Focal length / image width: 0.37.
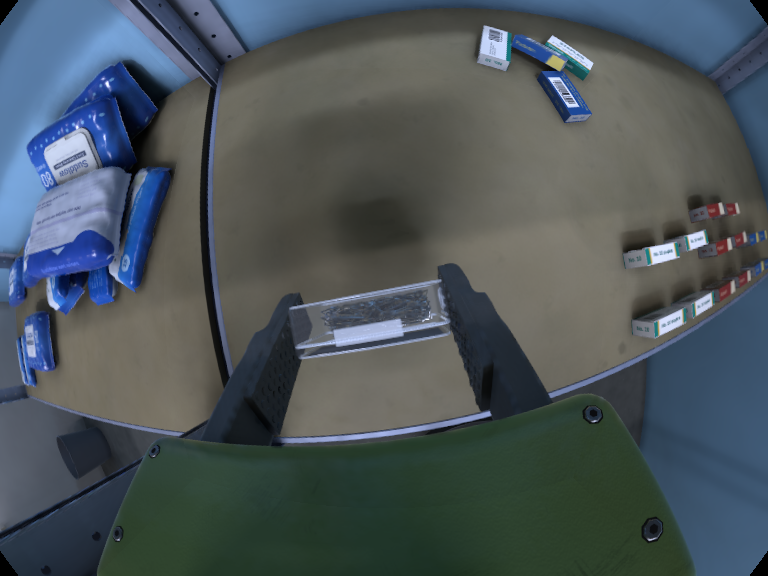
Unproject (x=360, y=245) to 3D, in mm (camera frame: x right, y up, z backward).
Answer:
(-16, 29, -192)

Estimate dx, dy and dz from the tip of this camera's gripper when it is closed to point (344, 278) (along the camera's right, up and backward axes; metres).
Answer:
(-0.021, 0.009, -0.046)

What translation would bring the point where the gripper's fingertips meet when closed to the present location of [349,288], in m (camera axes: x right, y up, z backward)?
(-0.017, 0.002, -0.045)

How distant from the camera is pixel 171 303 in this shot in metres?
0.204

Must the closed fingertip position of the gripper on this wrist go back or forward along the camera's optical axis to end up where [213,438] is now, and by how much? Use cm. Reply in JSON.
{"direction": "back", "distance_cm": 8.5}

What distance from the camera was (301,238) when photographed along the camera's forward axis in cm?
19.5

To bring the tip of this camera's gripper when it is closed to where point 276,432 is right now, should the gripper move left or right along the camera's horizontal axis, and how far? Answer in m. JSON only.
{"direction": "left", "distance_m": 0.031}

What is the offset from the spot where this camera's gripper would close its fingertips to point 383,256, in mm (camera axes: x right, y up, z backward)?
(6, 24, -44)

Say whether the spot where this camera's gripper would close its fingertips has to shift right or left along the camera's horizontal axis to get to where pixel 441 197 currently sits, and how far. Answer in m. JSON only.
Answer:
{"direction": "right", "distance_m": 0.047}

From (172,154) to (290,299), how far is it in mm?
242

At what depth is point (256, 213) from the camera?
0.199 m

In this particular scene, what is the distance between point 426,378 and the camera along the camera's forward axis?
18.5 cm

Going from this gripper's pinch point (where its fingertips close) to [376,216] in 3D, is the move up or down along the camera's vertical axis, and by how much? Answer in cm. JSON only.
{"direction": "up", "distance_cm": 5.2}

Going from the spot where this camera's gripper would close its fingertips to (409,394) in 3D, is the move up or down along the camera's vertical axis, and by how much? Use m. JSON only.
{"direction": "down", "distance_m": 0.072}

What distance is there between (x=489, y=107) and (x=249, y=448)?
257mm

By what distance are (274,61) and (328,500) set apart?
1.091 feet

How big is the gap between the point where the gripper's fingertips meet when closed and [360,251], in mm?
54

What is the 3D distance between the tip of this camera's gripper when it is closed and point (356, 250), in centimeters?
5.5

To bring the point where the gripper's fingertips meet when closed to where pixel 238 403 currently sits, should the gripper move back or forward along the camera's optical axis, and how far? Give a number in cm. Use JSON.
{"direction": "back", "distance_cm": 7.3}

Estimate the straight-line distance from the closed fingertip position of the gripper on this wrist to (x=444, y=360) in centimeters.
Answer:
7.8
